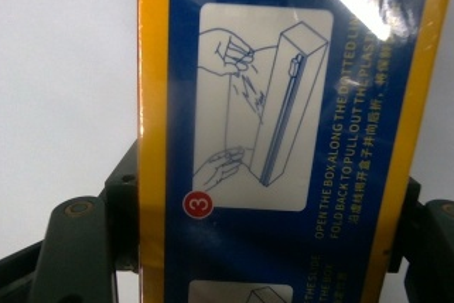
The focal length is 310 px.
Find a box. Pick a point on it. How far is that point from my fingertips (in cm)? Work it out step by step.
Where the fingertips would meet: pixel (239, 162), depth ≈ 11.2 cm
Box: pixel (287, 51), depth ≈ 6.2 cm
Ahead = object depth − fingertip depth = 6.2 − 11.2 = -5.0 cm
Right of the fingertips ≈ 0.6 cm
Down from the fingertips ≈ -2.6 cm
Straight-line distance = √(ahead² + right² + down²) = √((-5.0)² + 0.6² + (-2.6)²) = 5.7 cm
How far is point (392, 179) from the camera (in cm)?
6.8
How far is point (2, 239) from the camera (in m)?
0.193
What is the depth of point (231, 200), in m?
0.070
